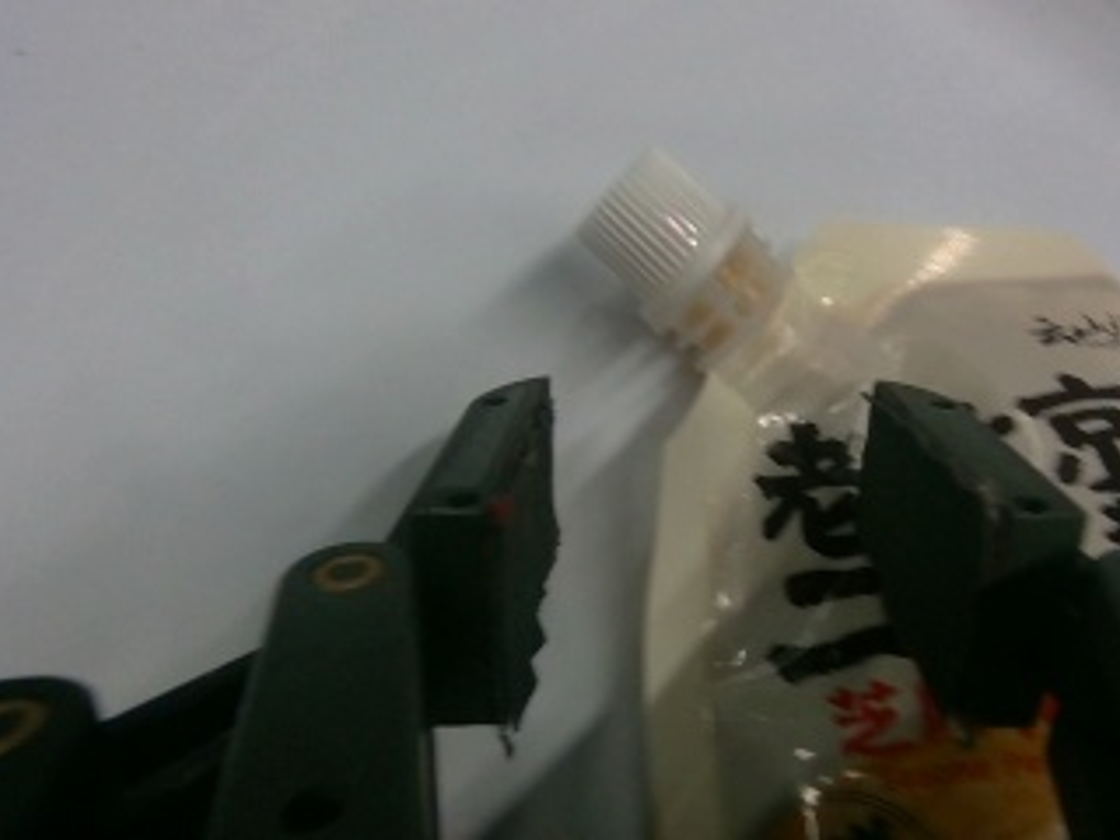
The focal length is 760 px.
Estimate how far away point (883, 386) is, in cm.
9.1
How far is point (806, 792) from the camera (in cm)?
8.6
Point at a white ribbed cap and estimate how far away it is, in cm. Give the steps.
Position in the image: (663, 232)
Edges: (622, 274), (698, 187)
Apparent size = √((698 - 622)² + (274 - 187)²) = 116 px
Physical size ≈ 1.7 cm
Depth = focal length × physical size / apparent size = 760 × 1.7 / 116 = 11.1 cm
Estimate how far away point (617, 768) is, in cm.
9.7
